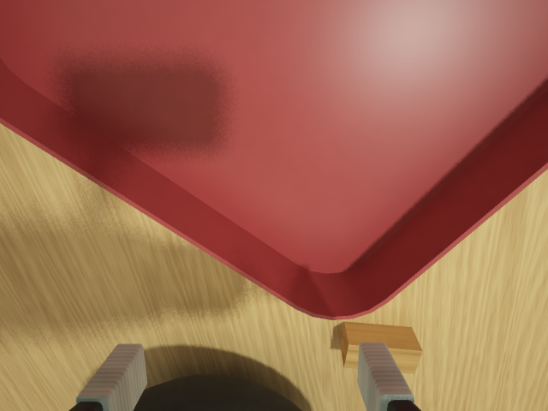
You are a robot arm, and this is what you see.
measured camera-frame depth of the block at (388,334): 7.8 in.
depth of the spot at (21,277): 8.2 in.
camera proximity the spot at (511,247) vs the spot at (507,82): The spot at (507,82).
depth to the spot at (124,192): 5.4 in.
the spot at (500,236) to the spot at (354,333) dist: 4.0 in.
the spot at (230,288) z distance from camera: 7.9 in.
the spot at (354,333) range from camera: 7.7 in.
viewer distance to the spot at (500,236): 6.8 in.
